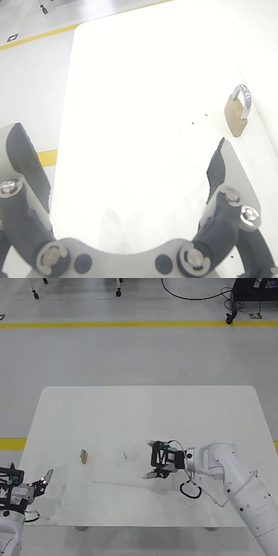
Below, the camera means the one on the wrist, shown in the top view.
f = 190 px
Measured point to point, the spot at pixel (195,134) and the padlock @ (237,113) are 0.060 m apart.
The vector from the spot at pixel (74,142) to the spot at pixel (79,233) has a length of 0.133 m.
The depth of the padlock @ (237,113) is 0.236 m.
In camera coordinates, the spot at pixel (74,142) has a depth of 0.302 m.
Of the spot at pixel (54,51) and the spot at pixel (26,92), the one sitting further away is the spot at pixel (54,51).
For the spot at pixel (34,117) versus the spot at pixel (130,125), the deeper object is the spot at pixel (34,117).
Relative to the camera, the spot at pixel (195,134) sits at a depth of 0.271 m.
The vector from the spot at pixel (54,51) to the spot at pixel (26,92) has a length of 0.552 m.
